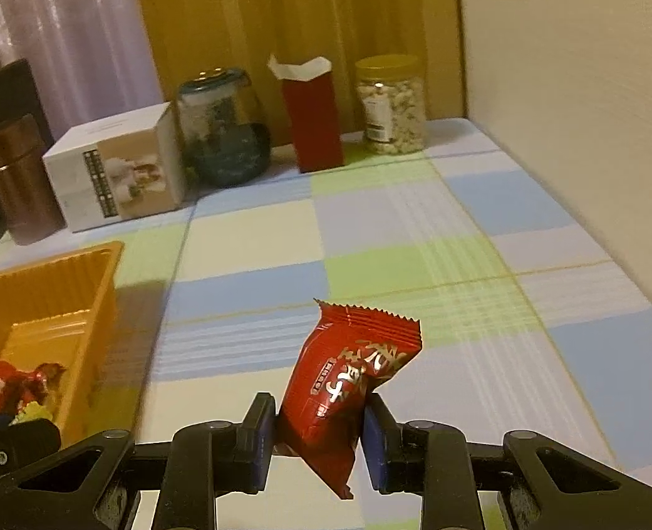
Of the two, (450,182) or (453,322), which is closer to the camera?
(453,322)

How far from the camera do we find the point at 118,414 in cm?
35.2

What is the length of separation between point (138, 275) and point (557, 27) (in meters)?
0.563

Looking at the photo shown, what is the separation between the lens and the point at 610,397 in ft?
0.952

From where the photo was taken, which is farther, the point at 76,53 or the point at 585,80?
the point at 76,53

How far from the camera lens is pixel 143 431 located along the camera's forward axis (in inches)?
13.23

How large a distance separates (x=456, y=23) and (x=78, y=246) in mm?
690

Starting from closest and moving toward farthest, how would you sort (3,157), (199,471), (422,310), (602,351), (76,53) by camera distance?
1. (199,471)
2. (602,351)
3. (422,310)
4. (3,157)
5. (76,53)

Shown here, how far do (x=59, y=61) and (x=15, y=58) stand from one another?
0.193 meters

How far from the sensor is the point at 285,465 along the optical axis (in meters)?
0.296

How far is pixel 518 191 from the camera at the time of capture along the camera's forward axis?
0.549 m

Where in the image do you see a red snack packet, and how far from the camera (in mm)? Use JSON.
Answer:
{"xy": [347, 388], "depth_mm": 122}

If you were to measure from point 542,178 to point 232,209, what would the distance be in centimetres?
41.2

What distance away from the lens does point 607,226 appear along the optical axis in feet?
1.401

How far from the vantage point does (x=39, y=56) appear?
1.345 metres

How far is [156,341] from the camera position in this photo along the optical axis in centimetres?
42.4

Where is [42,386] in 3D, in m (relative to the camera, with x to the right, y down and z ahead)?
(-0.262, 0.110, 0.366)

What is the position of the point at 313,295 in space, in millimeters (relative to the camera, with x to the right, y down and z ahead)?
(-12, 29, 446)
